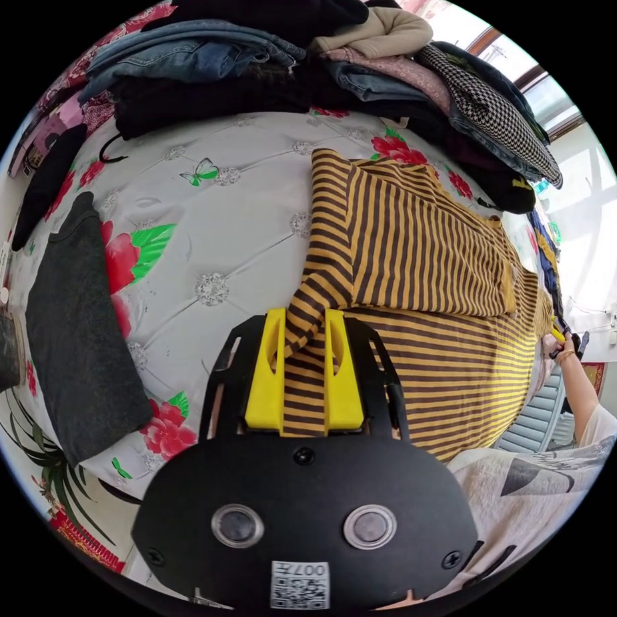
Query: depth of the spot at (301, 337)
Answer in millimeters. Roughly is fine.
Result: About 165 millimetres
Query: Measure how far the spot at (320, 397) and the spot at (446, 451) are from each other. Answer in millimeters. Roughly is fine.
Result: About 252 millimetres
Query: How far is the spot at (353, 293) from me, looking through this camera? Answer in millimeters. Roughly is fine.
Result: About 180 millimetres
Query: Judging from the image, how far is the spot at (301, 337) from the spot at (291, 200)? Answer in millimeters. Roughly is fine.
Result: About 164 millimetres
